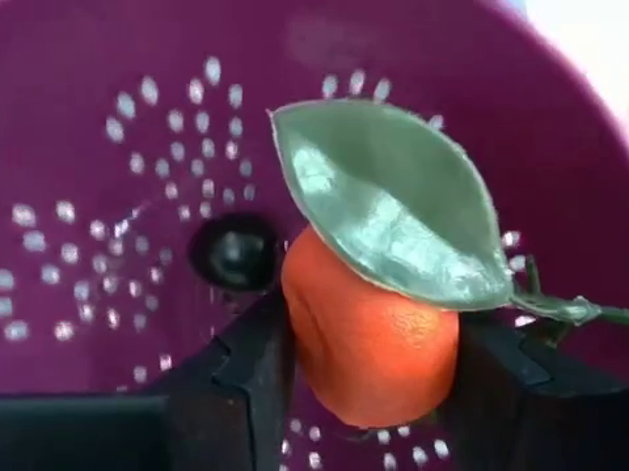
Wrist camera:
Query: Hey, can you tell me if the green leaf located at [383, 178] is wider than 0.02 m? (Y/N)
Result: Y
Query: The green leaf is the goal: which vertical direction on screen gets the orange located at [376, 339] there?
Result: up
